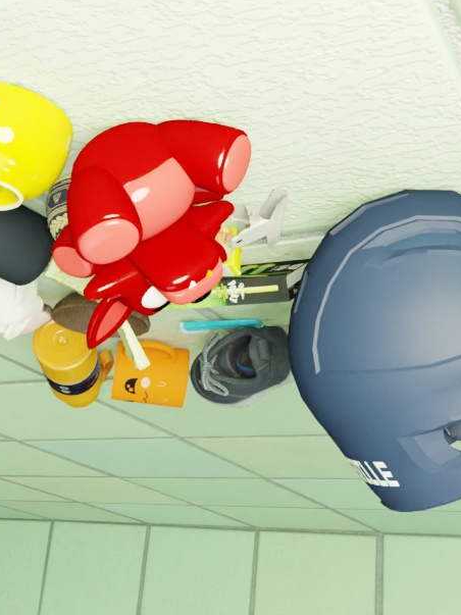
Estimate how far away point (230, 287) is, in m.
0.92
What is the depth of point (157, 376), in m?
1.19
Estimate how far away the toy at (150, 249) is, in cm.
74.1
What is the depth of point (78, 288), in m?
0.91
